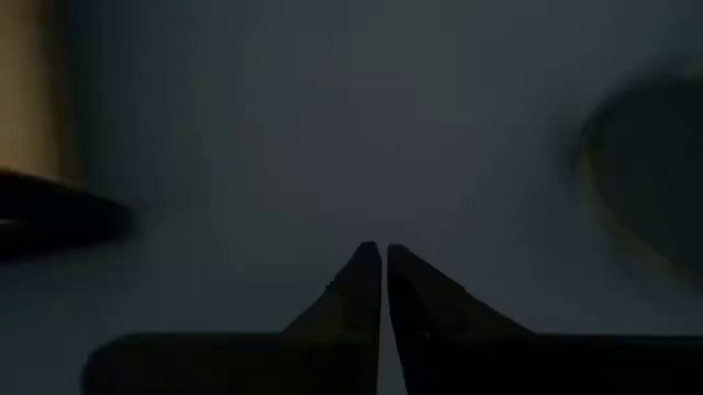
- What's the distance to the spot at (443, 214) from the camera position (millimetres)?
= 153
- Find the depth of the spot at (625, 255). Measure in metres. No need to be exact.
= 0.16
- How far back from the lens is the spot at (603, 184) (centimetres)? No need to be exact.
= 17
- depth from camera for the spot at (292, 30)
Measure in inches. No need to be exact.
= 6
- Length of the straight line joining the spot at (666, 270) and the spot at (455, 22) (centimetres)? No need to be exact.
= 16
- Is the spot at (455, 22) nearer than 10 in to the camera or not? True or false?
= True
